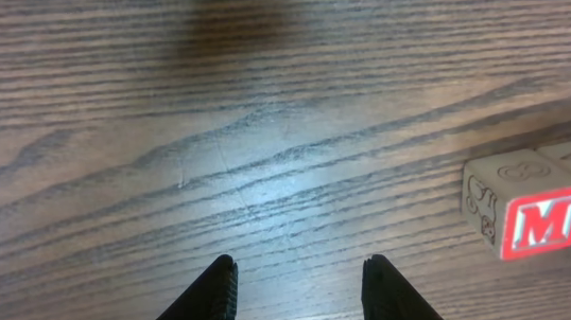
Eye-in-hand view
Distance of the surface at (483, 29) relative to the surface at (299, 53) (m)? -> 0.067 m
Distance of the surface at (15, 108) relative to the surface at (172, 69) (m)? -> 0.058 m
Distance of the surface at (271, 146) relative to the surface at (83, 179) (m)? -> 0.076 m
